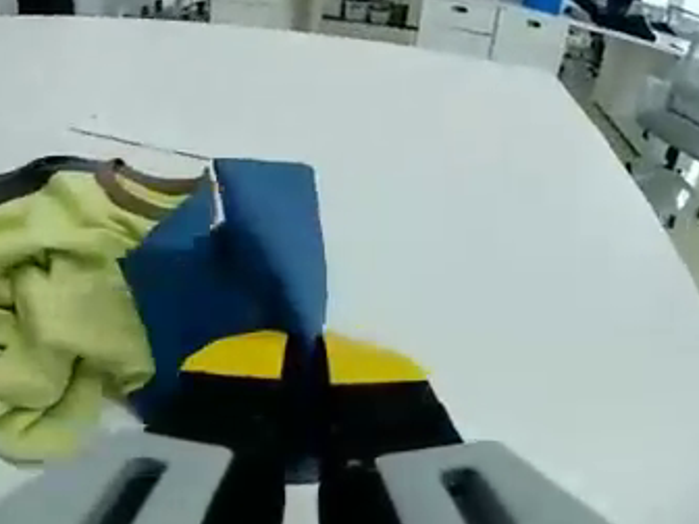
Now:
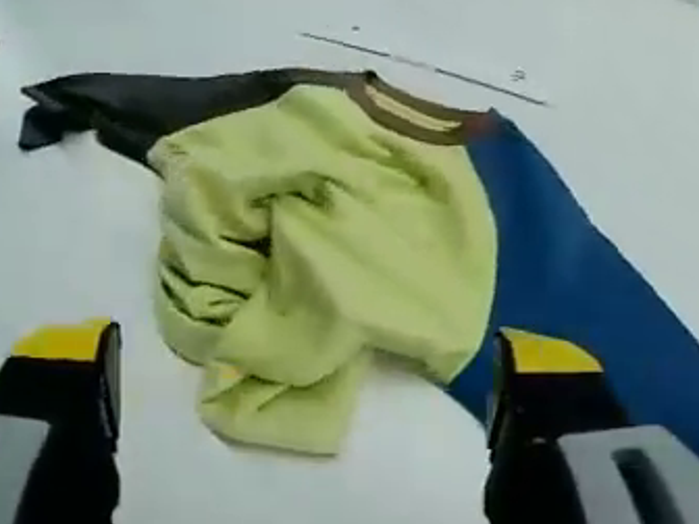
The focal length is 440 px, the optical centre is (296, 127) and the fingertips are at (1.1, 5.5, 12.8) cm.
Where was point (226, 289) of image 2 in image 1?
out of view
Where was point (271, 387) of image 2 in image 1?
[30, 414]
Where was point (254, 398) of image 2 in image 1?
[19, 423]
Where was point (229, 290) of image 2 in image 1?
out of view
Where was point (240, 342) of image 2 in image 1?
[0, 381]
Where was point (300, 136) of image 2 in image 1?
[51, 217]
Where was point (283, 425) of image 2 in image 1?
[46, 443]
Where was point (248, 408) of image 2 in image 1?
[15, 432]
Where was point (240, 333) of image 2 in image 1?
out of view
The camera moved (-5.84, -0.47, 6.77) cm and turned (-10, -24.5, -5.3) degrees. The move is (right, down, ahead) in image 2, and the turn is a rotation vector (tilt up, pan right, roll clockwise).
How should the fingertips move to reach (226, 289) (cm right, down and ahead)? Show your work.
In image 1: out of view, so can't triangulate
Depth ≈ 21.1 cm
Right of the camera ≈ -3.6 cm
Down from the camera ≈ 8.2 cm
Offset = (right, down, depth) - fingertips = (-3.6, 8.2, 21.1) - (1.1, 5.5, 12.8) = (-4.7, 2.7, 8.3) cm
If I closed now, would that point be between the fingertips? no
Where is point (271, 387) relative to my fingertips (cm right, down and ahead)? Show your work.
In image 1: (30, 414)
Lens distortion: too large to triangulate
Depth ≈ 17.4 cm
Right of the camera ≈ -1.1 cm
Down from the camera ≈ 11.8 cm
Offset = (right, down, depth) - fingertips = (-1.1, 11.8, 17.4) - (1.1, 5.5, 12.8) = (-2.2, 6.3, 4.6) cm
If I closed now, would that point be between the fingertips? no
